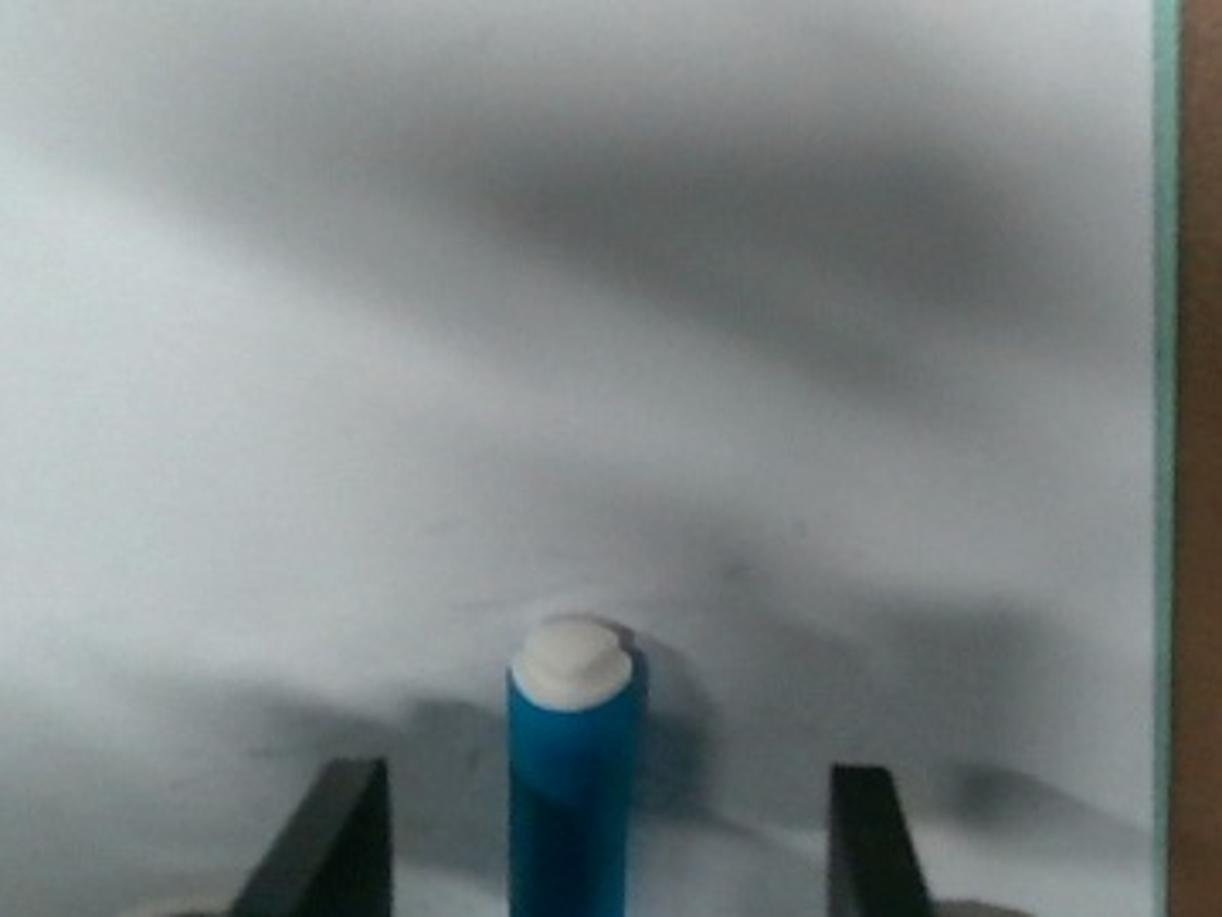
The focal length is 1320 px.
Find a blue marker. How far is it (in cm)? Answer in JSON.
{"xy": [571, 864], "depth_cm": 16.6}
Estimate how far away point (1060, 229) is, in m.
0.154
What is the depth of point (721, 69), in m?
0.152
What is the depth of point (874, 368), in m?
0.160
